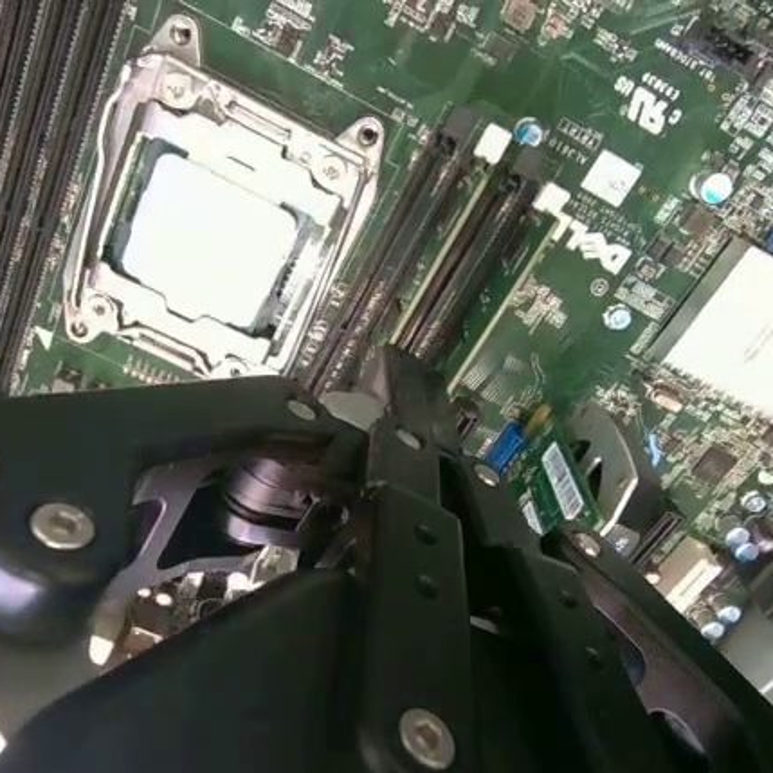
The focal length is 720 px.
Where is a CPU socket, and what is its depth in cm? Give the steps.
Location: (224, 211)
Edges: (142, 349), (265, 104)
Size in the image = √((265 − 142)² + (349 − 104)²) = 274 px
True size ≈ 8.3 cm
Distance from the camera = focal length × true size / size in the image = 720 × 8.3 / 274 = 21.8 cm
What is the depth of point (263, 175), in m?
0.199
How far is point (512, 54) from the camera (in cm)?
18.8
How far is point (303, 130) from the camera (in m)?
0.195
